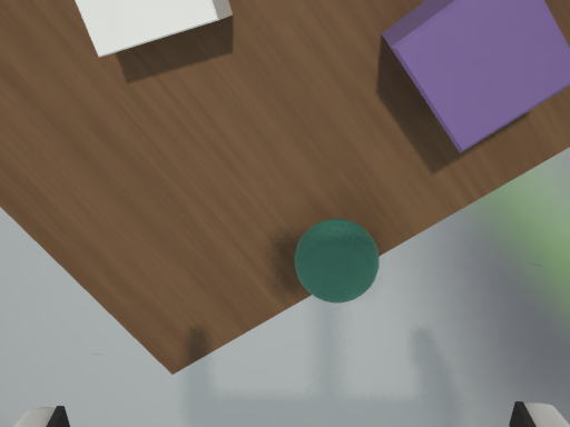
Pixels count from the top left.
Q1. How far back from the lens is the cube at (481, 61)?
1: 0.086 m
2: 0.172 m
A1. 2

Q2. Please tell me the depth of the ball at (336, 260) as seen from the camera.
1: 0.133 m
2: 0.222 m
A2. 2

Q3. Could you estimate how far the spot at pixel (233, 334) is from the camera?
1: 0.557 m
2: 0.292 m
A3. 2

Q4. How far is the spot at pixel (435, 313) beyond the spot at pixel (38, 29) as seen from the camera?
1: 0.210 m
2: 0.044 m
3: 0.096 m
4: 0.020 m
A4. 2

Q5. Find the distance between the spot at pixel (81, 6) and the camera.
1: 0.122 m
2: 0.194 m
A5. 2

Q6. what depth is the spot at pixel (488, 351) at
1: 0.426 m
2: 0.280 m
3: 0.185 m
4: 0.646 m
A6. 2

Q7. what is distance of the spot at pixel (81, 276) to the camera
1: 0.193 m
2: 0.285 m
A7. 2

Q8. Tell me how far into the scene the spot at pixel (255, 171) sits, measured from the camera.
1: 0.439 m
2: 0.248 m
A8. 2

